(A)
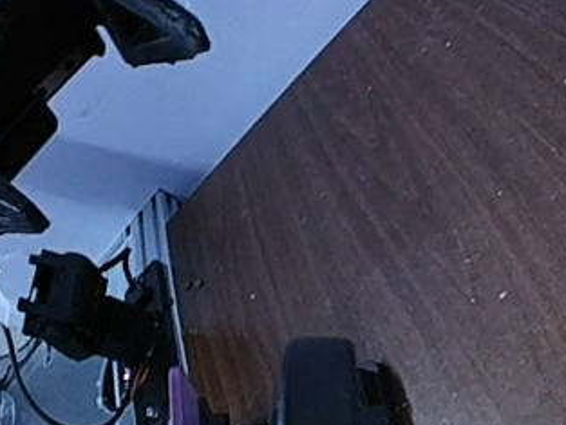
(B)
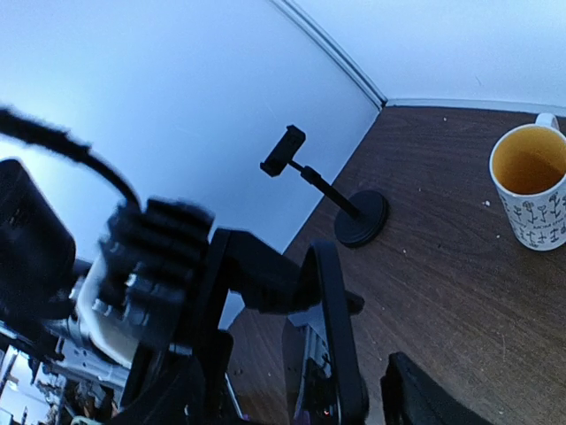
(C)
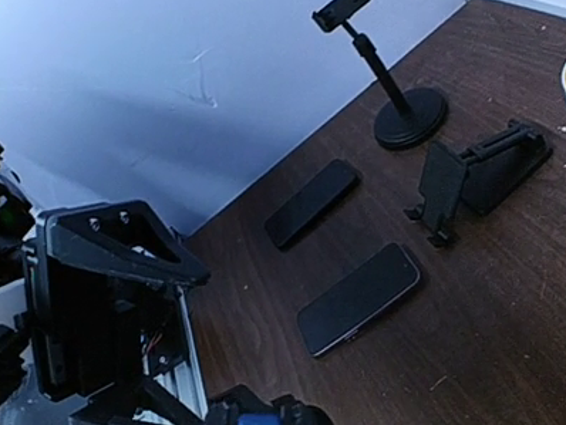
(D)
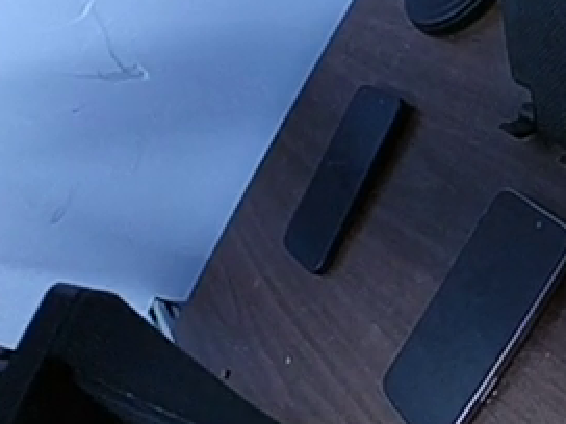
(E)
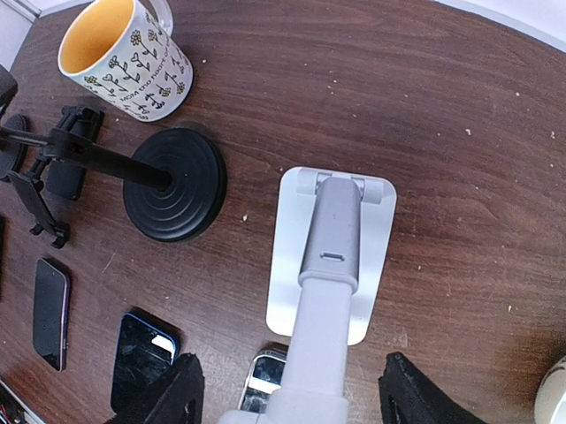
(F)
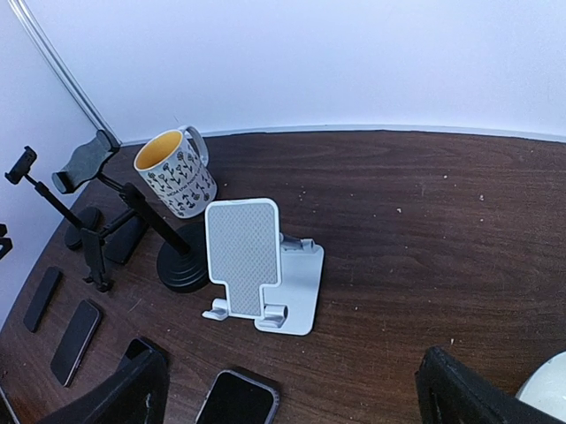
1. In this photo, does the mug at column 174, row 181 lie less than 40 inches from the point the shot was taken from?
yes
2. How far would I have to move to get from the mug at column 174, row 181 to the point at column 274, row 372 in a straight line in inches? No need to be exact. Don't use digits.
eleven inches
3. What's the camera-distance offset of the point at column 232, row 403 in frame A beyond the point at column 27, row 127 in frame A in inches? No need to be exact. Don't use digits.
ten inches
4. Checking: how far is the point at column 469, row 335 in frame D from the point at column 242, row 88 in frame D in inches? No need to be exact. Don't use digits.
sixteen inches
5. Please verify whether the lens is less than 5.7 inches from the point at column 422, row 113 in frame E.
no
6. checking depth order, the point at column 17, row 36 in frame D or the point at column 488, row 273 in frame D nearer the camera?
the point at column 488, row 273 in frame D
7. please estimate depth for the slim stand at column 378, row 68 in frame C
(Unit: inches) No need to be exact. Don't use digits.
twenty-four inches
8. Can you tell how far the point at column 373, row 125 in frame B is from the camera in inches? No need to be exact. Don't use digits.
twenty-six inches
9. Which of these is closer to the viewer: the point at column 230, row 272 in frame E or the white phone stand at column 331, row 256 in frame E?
the white phone stand at column 331, row 256 in frame E
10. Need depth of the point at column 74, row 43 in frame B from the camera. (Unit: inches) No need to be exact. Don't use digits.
seventeen inches
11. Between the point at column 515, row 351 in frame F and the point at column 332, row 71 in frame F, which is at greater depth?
the point at column 332, row 71 in frame F
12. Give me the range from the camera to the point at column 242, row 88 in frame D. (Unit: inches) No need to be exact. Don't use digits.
twenty-eight inches
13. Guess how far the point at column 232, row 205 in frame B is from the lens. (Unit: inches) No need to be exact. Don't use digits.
twenty-six inches
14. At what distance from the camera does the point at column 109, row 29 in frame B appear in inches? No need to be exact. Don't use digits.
eighteen inches
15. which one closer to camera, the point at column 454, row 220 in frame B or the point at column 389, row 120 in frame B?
the point at column 454, row 220 in frame B
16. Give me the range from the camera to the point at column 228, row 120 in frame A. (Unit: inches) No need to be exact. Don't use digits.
twenty-nine inches
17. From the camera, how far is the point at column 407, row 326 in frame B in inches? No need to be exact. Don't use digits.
fourteen inches
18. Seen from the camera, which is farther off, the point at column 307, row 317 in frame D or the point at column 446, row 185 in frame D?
the point at column 307, row 317 in frame D
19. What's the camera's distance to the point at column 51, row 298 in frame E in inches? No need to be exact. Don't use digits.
eleven inches
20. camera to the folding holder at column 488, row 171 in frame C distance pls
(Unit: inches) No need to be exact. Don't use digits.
twenty inches
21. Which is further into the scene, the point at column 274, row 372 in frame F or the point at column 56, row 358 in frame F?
the point at column 56, row 358 in frame F
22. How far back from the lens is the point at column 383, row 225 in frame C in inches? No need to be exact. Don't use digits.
twenty-three inches
